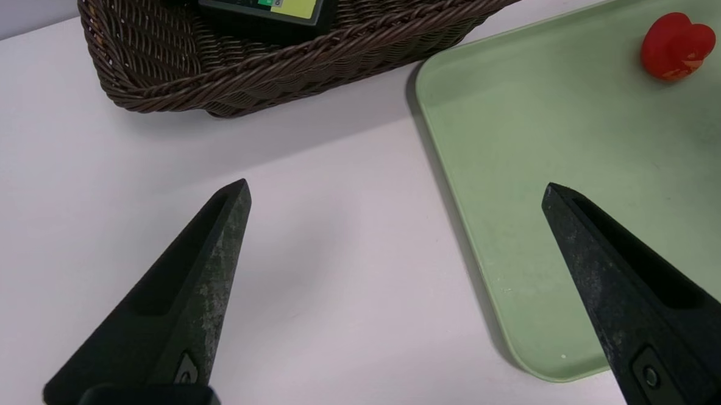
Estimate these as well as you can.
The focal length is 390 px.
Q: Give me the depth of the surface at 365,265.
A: 30.3 centimeters
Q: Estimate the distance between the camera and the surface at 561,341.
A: 27.2 centimeters
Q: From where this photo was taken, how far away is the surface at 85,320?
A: 31.6 centimeters
